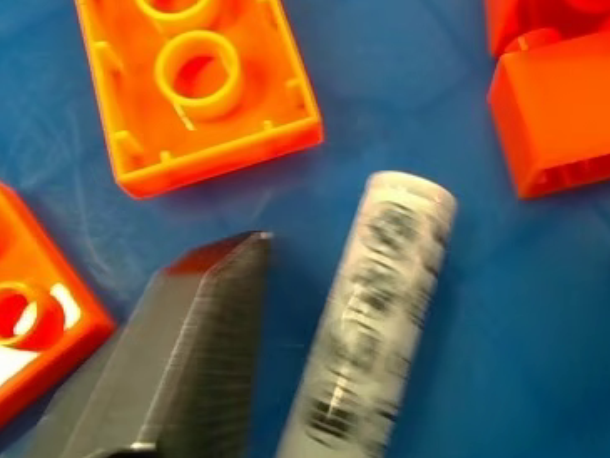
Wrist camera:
### Let me check the distance from the spot at (54,27) to the spot at (141,176). In millimeters, please.
41 mm

### Check if the spot at (54,27) is closer to camera than the spot at (141,176). True or false?
False

### camera distance: the spot at (236,402) less than the spot at (198,219)? True or false?
True

### how far away is the spot at (179,127) from the camera in this shot
In millimeters, please.
106 mm

### Give the depth of the spot at (64,283) relative to the camera. In millimeters, please.
99 mm

